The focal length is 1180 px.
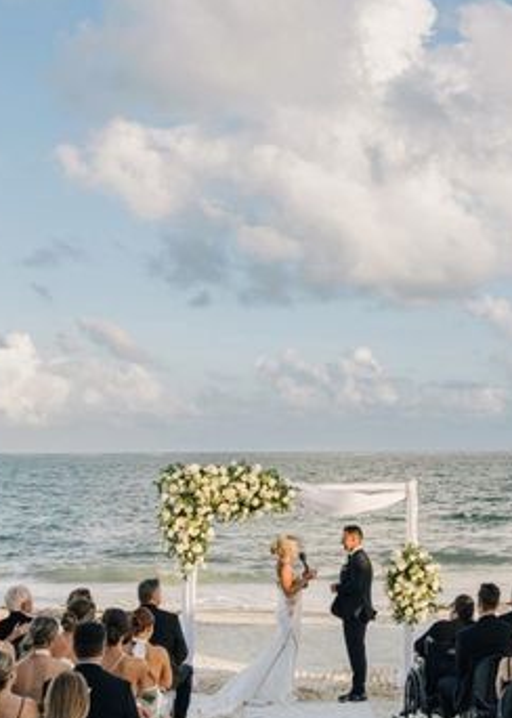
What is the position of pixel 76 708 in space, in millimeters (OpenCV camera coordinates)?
(-851, 1664, 5600)

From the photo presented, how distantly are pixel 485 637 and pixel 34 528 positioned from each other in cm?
4831

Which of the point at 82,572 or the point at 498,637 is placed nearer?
the point at 498,637

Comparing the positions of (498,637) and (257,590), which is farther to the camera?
(257,590)

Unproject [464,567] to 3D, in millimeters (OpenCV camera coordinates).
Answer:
(6383, 6413, 35740)

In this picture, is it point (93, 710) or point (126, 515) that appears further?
point (126, 515)

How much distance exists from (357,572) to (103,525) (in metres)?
44.8

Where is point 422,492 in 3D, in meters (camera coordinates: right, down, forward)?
(10.43, 8.39, 73.30)

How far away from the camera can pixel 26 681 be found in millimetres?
7309

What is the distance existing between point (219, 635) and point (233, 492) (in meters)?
7.34

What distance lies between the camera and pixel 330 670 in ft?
52.3

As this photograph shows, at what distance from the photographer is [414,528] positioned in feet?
46.4

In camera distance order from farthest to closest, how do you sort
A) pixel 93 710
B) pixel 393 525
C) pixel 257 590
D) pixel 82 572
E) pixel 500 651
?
pixel 393 525 > pixel 82 572 > pixel 257 590 > pixel 500 651 > pixel 93 710

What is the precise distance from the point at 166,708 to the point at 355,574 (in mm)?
2566

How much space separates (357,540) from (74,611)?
15.4 feet

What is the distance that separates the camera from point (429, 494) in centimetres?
7117

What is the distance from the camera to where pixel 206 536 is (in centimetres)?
1351

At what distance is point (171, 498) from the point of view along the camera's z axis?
13476 mm

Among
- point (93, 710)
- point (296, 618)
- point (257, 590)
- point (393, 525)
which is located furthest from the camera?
point (393, 525)

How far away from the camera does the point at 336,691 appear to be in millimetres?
13966

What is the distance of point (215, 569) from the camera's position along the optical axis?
33891 millimetres

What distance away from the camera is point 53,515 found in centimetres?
6386

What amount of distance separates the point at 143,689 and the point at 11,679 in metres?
2.10
